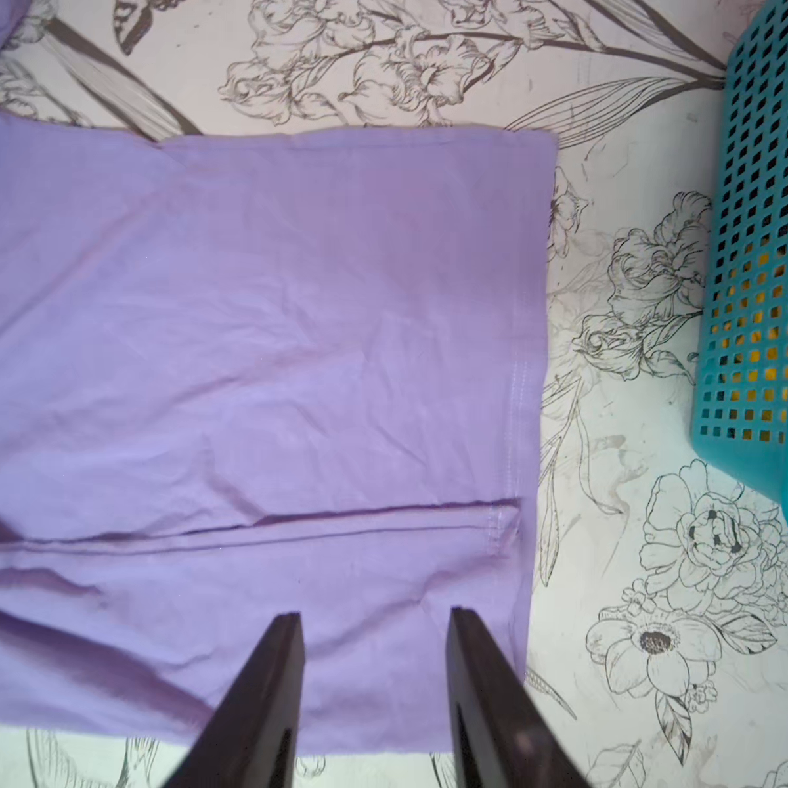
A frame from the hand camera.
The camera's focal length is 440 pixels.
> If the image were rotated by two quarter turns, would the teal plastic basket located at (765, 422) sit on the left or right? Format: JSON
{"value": "left"}
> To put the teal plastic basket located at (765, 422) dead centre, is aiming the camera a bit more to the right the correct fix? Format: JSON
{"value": "yes"}
